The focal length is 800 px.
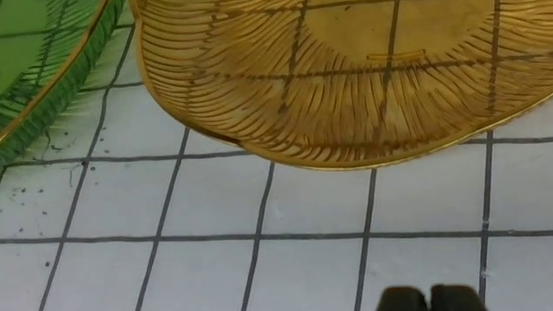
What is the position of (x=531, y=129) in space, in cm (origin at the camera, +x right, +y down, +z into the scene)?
(10.3, -1.0, 31.3)

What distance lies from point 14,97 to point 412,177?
22.5 centimetres

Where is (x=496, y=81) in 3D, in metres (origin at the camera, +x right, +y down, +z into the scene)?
(0.093, -0.032, 0.329)

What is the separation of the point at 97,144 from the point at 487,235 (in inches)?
7.89

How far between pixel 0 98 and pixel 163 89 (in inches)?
4.95

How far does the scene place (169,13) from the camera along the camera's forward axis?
15.75 inches

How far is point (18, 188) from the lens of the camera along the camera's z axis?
41.2 centimetres

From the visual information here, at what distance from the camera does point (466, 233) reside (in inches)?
11.98

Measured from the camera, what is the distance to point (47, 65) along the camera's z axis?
0.44 meters

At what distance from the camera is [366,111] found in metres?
0.35

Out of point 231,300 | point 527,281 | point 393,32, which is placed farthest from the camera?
point 393,32

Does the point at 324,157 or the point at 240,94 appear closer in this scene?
the point at 324,157

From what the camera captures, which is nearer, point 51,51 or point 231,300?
point 231,300

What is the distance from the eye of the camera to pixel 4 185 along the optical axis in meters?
0.42

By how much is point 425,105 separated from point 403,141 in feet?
0.07

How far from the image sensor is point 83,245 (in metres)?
0.38

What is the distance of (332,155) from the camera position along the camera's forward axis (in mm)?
320

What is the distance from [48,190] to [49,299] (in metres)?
0.06

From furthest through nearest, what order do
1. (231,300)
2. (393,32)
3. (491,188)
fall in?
(393,32), (231,300), (491,188)

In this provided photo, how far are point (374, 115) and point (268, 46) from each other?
2.86 inches

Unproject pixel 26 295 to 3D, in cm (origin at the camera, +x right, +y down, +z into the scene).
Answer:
(-10.9, 6.2, 37.8)

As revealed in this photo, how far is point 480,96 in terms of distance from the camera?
1.077 feet
